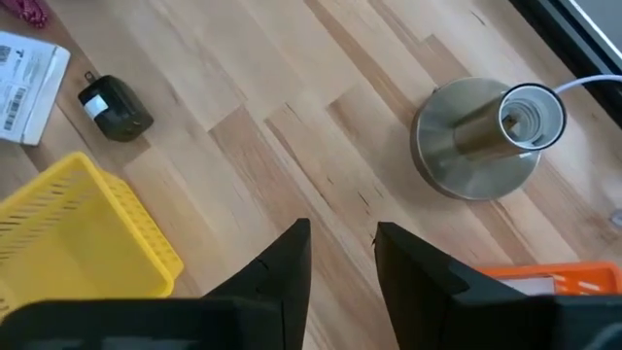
In camera coordinates, the grey metal cone @ (x=486, y=136) has a depth of 21 centimeters.
Looking through the camera, point (x=424, y=283) is about 7 centimeters away.
Measured in 3D, the distance from the grey metal cone @ (x=486, y=136) to point (x=358, y=18) is 15 centimeters.
